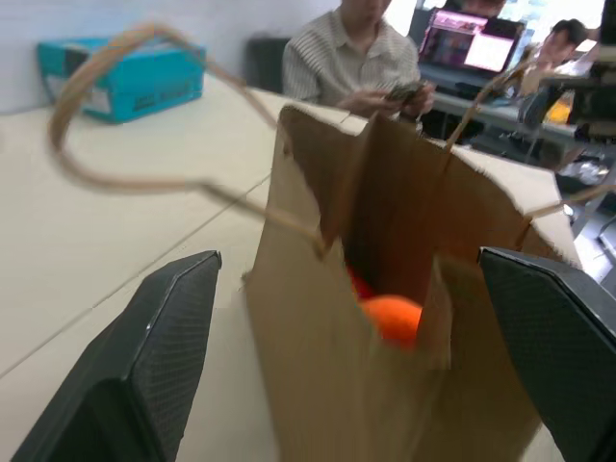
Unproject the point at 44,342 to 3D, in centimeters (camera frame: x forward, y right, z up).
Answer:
(27.5, -19.1, -8.0)

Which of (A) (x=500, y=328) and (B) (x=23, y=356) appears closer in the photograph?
(A) (x=500, y=328)

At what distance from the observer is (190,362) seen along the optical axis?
7.7 cm

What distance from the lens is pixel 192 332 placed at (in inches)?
3.14

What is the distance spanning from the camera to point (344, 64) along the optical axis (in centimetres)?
116.7

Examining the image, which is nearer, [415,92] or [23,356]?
[23,356]

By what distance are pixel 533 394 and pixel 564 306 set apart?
2.4cm

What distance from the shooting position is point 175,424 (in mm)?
68

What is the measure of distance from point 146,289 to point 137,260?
317 mm

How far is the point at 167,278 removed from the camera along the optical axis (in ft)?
0.246

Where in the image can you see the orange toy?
[392, 319]

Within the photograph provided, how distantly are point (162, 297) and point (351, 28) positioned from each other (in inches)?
48.87

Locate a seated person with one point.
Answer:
[357,59]

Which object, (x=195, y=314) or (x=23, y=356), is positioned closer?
(x=195, y=314)

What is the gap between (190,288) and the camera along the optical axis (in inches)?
3.15

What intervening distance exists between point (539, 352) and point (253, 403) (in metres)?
0.218

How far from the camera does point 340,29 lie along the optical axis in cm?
112.5

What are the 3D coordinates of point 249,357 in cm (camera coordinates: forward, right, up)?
(28.5, -4.2, -9.4)

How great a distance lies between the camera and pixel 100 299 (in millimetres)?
313
